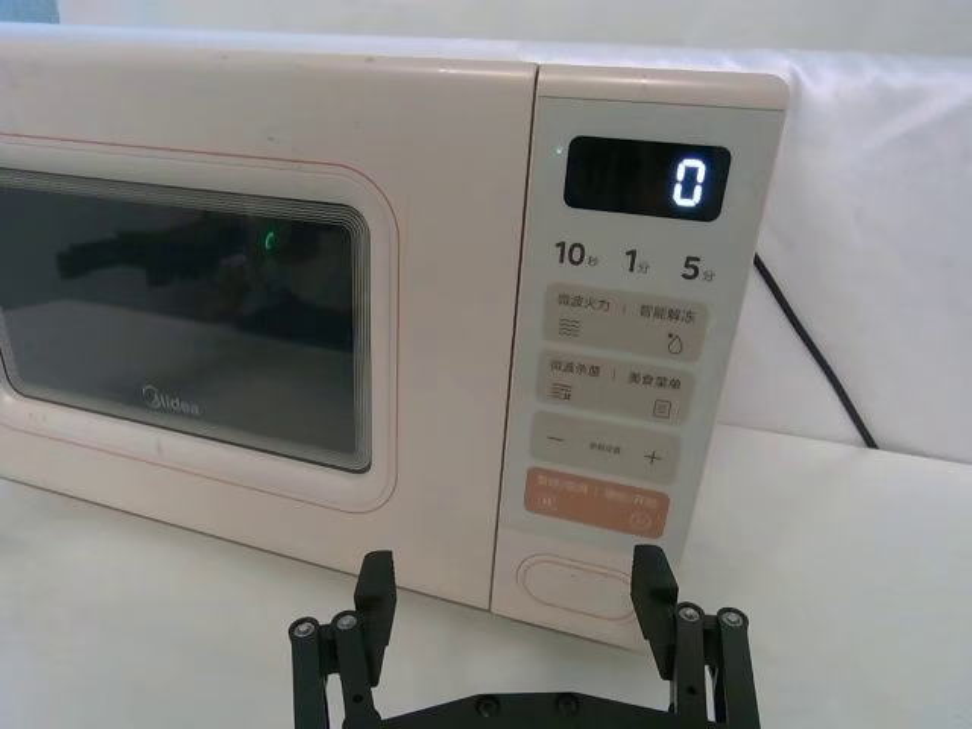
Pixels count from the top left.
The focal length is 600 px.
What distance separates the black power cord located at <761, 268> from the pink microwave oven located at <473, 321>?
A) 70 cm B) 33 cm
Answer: B
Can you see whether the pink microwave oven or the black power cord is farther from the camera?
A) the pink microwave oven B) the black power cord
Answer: B
